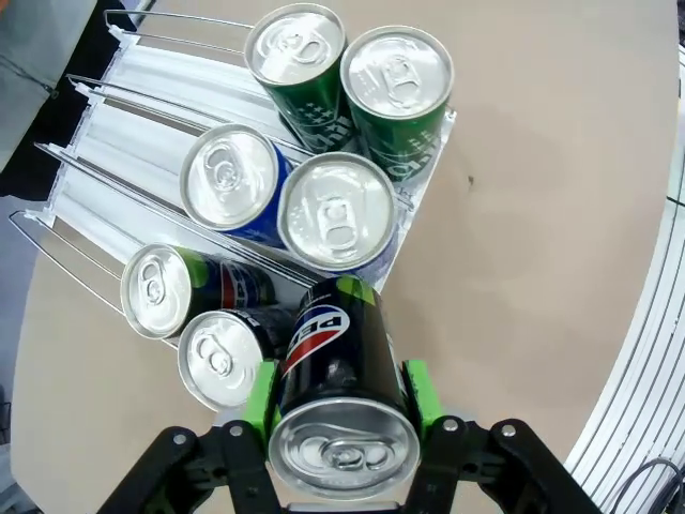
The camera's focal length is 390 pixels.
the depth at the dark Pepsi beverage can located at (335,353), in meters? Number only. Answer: 0.130
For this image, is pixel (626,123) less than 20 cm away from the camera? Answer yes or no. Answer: No
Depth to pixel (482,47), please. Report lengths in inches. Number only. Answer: 11.8
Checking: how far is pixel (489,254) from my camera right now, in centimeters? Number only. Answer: 29.1
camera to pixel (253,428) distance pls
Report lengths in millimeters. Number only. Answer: 106
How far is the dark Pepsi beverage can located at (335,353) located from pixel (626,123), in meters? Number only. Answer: 0.348
